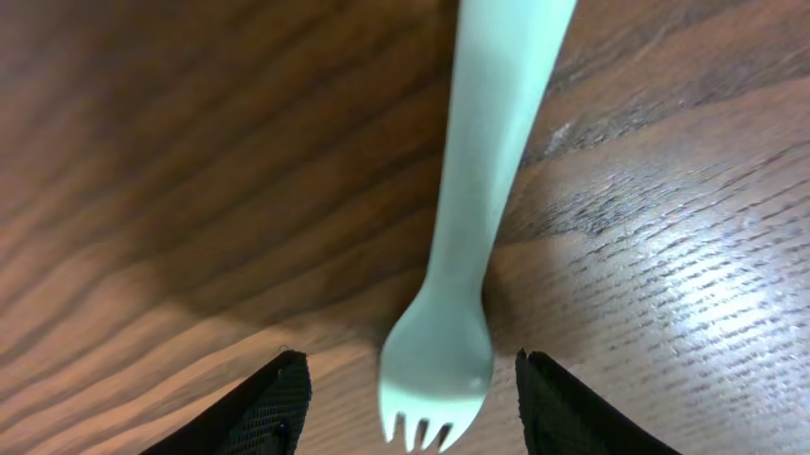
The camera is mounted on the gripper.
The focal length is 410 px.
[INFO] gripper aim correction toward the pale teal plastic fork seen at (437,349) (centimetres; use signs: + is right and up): (0.8, 0.6)
